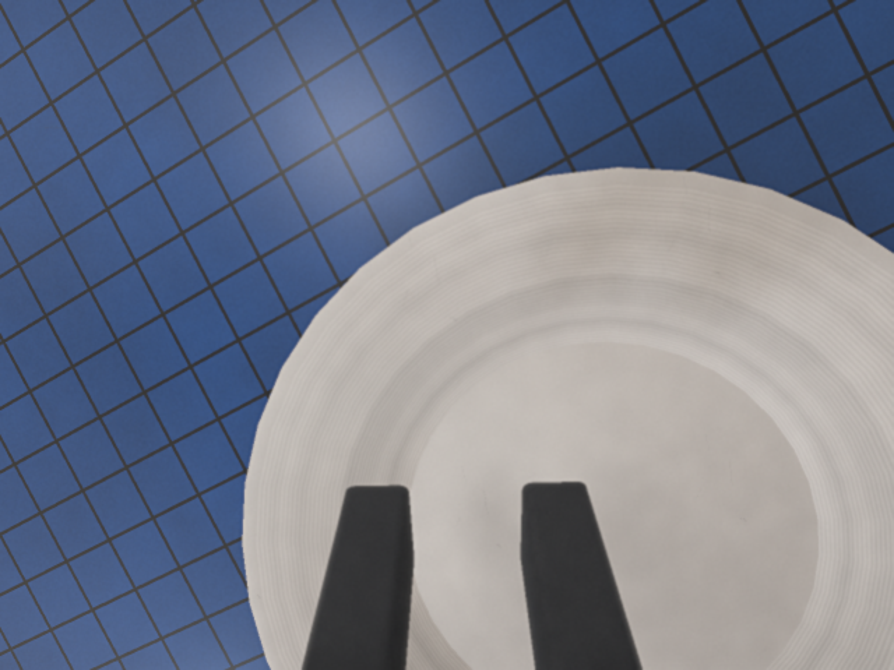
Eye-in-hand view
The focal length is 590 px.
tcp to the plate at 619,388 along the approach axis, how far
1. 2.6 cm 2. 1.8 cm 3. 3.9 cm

3

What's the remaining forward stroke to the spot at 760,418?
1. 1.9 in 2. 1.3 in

2

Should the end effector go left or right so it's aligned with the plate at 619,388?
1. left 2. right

2

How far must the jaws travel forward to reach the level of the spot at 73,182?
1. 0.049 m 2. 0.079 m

2

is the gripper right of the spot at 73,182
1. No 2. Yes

2

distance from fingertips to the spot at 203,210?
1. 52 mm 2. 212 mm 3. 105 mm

3

